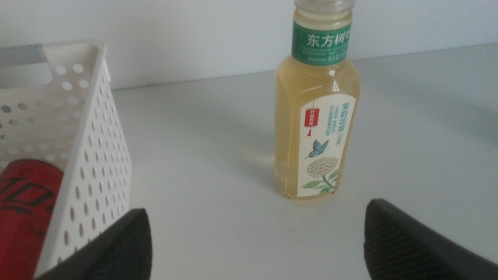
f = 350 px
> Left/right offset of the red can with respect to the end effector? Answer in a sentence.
It comes to 0.186 metres to the left.
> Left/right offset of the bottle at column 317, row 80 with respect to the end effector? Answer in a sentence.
It comes to 0.044 metres to the right.
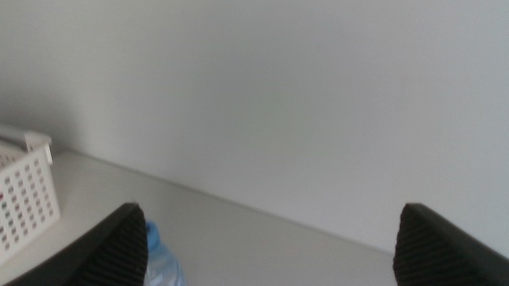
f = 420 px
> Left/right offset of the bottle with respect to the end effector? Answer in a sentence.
It comes to 0.088 metres to the left.
